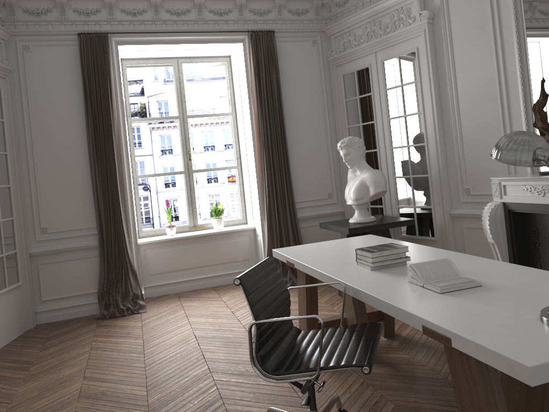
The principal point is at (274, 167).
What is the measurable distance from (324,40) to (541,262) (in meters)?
3.75

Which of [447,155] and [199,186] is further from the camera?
[199,186]

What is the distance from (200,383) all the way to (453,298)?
194 cm

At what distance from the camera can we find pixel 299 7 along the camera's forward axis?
6100 mm

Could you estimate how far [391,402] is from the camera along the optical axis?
2.71 metres

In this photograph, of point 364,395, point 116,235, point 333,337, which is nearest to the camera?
point 333,337

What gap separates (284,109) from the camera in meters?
6.02

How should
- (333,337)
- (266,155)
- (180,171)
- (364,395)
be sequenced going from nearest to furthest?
(333,337) < (364,395) < (266,155) < (180,171)

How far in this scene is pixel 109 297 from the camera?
5188 mm

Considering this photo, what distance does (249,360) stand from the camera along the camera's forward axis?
3.53 meters

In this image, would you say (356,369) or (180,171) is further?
(180,171)

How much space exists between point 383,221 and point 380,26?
2194mm

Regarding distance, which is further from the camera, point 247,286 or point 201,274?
point 201,274

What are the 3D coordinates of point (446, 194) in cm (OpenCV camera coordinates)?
(175, 27, 481)

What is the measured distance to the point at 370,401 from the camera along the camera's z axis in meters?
2.75

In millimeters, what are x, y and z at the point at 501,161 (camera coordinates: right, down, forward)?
(884, -22, 1846)

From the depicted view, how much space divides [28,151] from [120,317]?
81.0 inches

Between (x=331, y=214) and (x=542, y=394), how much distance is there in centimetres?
424

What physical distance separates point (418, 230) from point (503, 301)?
10.6 ft

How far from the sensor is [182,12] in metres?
5.65

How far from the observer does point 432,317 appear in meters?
1.87

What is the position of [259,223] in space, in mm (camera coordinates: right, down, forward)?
(-192, 702, 5952)

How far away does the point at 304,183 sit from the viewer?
239 inches
